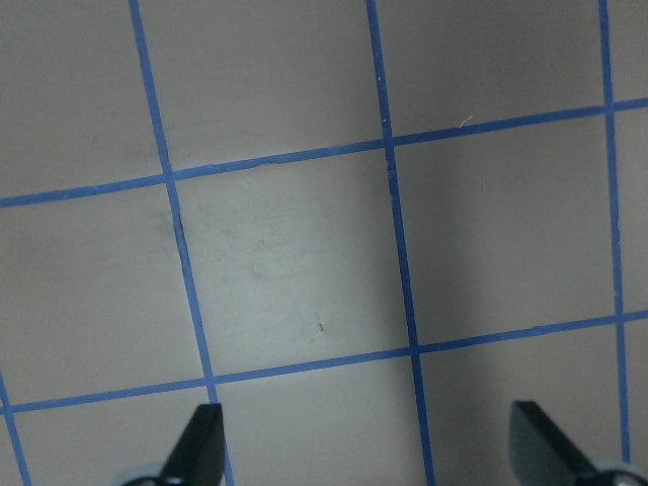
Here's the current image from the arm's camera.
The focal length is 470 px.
the surface at x=567, y=383 depth: 55.3 centimetres
depth to the surface at x=286, y=262: 52.4 centimetres
the surface at x=411, y=55 depth estimate: 49.2 centimetres
camera-to-surface at x=496, y=232 distance: 52.3 centimetres
camera range to the surface at x=257, y=162: 50.6 centimetres
viewer distance to the surface at x=247, y=248: 52.1 centimetres
the surface at x=155, y=101 depth: 49.4 centimetres
